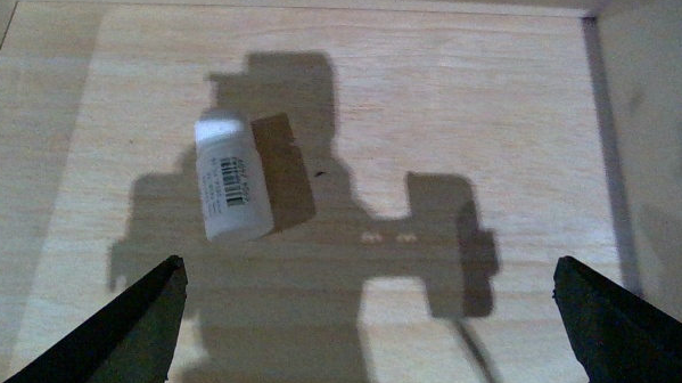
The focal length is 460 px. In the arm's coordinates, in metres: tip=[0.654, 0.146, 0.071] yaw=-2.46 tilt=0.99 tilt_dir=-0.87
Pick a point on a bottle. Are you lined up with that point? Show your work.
Bottle: pixel (233, 179)
Where the gripper would land if it went straight down: (354, 337)
Offset right in the picture ≈ -0.053 m
Offset up in the picture ≈ 0.061 m
Picture right, in the arm's axes = (cos(yaw), sin(yaw)) = (cos(-2.46), sin(-2.46)) = (-0.777, -0.630)
Picture up, in the arm's axes = (-sin(yaw), cos(yaw)) = (0.630, -0.777)
Move = offset right · picture right + offset up · picture up = -0.053 · (-0.777, -0.630) + 0.061 · (0.630, -0.777) = (0.080, -0.014) m
Target = tip + move = (0.654, 0.146) + (0.080, -0.014) = (0.734, 0.132) m
Length of the move = √(0.080² + (-0.014)²) = 0.081 m
Lined up (within 0.02 m)? 0.081 ≥ 0.02, so no
